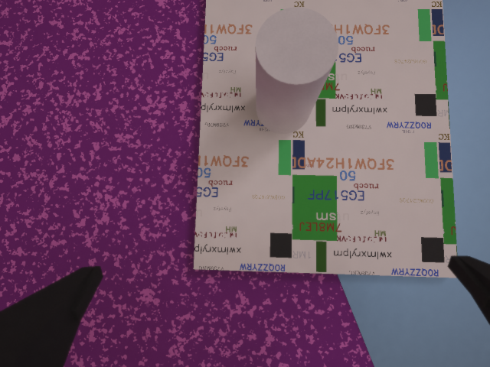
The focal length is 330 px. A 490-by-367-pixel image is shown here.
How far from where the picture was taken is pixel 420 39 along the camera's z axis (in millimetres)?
210

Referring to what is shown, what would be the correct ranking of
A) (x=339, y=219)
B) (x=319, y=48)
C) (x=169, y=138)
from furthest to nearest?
(x=169, y=138) → (x=339, y=219) → (x=319, y=48)

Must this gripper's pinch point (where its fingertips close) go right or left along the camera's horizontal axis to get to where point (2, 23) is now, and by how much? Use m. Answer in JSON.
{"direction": "left", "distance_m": 0.185}

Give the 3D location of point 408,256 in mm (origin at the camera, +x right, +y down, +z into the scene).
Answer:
(97, 43, 192)

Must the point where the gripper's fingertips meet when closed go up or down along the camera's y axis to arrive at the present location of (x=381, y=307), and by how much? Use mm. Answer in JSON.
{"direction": "down", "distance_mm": 51}

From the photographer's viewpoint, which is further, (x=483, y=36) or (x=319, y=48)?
(x=483, y=36)

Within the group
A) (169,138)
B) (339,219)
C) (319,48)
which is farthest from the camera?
(169,138)

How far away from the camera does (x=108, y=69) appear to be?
228 mm

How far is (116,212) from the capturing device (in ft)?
0.70

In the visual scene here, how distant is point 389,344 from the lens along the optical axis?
0.20m

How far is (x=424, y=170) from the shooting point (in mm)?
199

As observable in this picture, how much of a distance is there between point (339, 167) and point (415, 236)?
60mm

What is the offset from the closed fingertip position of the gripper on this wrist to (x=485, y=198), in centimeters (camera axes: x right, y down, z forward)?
(14.2, -1.5, 10.6)

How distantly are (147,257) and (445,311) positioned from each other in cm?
18.7

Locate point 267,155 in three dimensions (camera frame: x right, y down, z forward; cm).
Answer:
(1.4, -1.7, 20.4)

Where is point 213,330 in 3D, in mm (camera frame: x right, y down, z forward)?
(-20, 91, 202)

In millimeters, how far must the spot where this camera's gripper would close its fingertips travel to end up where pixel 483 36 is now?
230

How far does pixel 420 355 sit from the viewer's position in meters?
0.20

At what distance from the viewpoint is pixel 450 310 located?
198 millimetres

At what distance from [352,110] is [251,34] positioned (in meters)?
0.08

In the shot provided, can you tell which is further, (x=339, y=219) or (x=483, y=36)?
(x=483, y=36)

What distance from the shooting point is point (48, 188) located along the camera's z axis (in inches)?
8.59

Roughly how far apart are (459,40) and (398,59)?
51 mm

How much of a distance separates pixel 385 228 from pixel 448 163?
56 millimetres

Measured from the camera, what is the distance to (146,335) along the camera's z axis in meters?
0.20

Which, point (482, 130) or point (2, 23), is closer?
point (482, 130)
